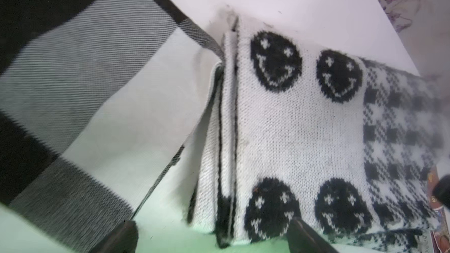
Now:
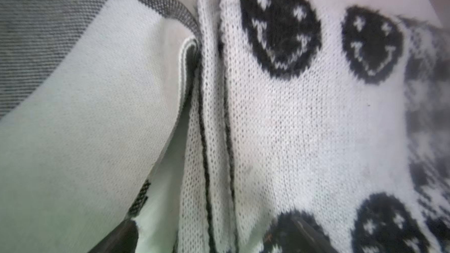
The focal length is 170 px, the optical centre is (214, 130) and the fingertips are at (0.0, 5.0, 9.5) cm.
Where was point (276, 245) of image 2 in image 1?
[260, 197]
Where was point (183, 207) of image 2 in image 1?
[203, 164]
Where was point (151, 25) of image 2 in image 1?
[194, 51]
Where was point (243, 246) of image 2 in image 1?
[239, 191]
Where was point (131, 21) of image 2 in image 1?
[183, 48]
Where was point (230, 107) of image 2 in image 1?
[238, 104]
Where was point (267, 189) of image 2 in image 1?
[257, 160]
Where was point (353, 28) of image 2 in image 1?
[325, 64]
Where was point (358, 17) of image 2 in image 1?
[329, 57]
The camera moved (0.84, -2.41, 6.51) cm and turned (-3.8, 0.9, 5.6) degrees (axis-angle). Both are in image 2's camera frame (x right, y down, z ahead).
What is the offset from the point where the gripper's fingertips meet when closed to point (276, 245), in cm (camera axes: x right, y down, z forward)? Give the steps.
In image 1: (260, 197)
Lens distortion: small
Without the rotation = (260, 197) rotated by (3.8, -0.9, -5.6) degrees = (262, 180)
Disparity in y = 180 - 245 = -65 px
Pixels from centre = 180 - 130 = 50 px
Depth = (focal length * move down - pixels from centre * move ahead) / disparity = (170 * (-2.41) - 50 * 6.51) / (-65) = (-409.7 - 325.5) / (-65) = -735.2 / (-65) = 11.3 cm
Right of the camera: about 4.1 cm
Down from the camera: about 7.2 cm
From the fingertips = (right, down, depth) - fingertips = (4.1, 7.2, 11.3) - (0.0, 5.0, 9.5) = (4.1, 2.2, 1.8) cm
Between the fingers? no
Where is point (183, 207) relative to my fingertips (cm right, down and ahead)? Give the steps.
In image 1: (203, 164)
Lens distortion: small
Without the rotation = (203, 164) rotated by (3.8, -0.9, -5.6) degrees = (203, 153)
Disparity in y = 153 - 207 = -54 px
Pixels from centre = 153 - 130 = 23 px
Depth = (focal length * move down - pixels from centre * move ahead) / disparity = (170 * (-2.41) - 23 * 6.51) / (-54) = (-409.7 - 149.73) / (-54) = -559.43 / (-54) = 10.4 cm
Right of the camera: about -1.9 cm
Down from the camera: about 4.4 cm
From the fingertips = (right, down, depth) - fingertips = (-1.9, 4.4, 10.4) - (0.0, 5.0, 9.5) = (-1.9, -0.6, 0.9) cm
Between the fingers? maybe
